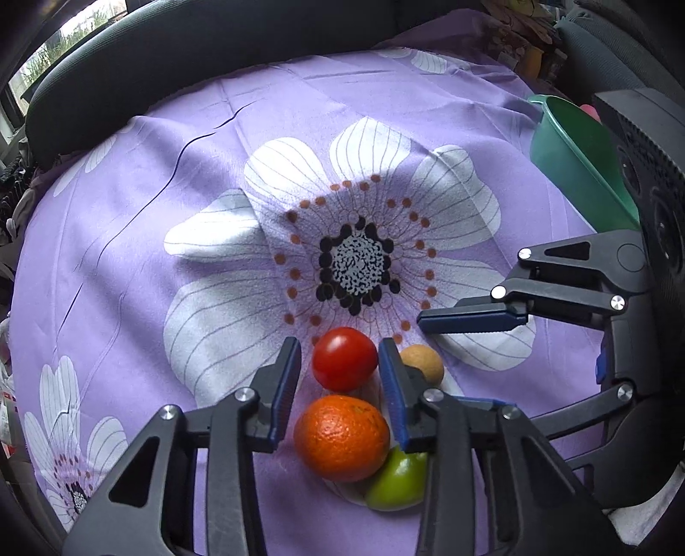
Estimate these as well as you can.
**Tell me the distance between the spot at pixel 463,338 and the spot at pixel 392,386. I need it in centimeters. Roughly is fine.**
8 cm

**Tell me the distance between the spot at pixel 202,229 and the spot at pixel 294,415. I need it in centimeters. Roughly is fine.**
11 cm

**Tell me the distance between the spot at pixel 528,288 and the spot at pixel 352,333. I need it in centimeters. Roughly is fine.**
9 cm

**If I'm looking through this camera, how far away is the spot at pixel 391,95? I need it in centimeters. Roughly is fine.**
25 cm

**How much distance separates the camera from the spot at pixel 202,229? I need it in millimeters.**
135 mm

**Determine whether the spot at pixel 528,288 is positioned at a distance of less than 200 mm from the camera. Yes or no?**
Yes

